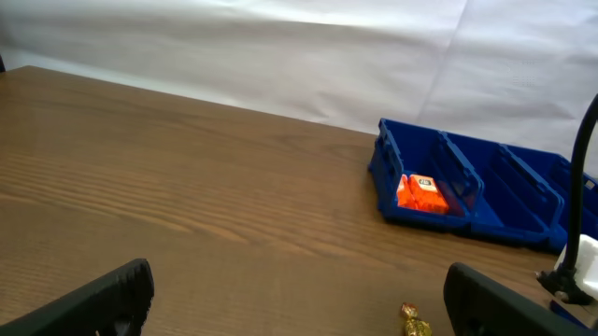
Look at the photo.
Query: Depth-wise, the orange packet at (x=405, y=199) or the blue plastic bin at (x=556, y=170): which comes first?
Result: Going with the orange packet.
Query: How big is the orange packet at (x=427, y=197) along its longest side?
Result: close to 60 millimeters
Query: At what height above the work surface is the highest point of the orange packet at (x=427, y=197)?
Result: Its top is 44 millimeters up.
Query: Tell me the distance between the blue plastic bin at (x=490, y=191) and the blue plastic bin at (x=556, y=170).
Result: About 104 millimeters, straight-line.
